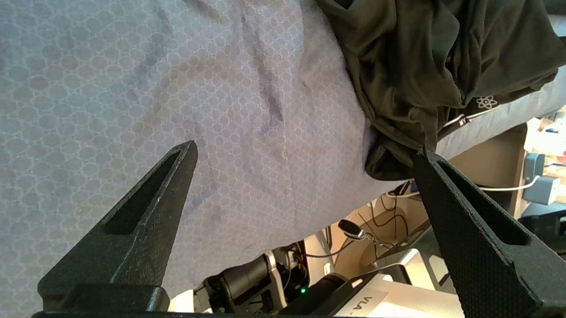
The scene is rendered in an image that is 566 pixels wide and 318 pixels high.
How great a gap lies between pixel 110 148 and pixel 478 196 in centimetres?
18.2

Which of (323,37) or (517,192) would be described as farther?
(517,192)

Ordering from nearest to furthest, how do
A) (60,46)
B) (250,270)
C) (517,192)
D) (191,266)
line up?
(60,46) < (191,266) < (250,270) < (517,192)

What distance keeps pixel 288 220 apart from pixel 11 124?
0.668 ft

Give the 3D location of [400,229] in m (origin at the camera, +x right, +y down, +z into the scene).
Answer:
(0.560, 0.317, 1.357)

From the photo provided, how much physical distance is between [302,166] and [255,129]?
6.3 cm

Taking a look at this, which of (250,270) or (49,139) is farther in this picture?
(250,270)

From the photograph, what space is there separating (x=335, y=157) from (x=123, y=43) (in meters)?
0.204

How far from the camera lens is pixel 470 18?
0.270 meters

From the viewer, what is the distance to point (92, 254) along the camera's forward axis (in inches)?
2.80

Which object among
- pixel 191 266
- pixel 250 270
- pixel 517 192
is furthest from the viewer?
pixel 517 192

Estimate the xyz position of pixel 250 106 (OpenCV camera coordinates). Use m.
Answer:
(-0.025, -0.043, 0.219)

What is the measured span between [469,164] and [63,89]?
1374 mm

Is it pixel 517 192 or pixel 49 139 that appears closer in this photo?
pixel 49 139

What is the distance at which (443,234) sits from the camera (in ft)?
0.318

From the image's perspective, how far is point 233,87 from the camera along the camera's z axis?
0.682ft

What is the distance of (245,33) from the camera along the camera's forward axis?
20.6cm

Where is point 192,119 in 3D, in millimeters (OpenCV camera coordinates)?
(-61, -29, 194)

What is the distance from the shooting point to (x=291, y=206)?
266 millimetres

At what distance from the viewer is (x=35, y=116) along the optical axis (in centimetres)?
14.4

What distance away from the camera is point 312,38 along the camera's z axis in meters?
0.246

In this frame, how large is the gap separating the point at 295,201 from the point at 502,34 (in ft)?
0.897

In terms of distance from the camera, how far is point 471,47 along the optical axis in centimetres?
27.7
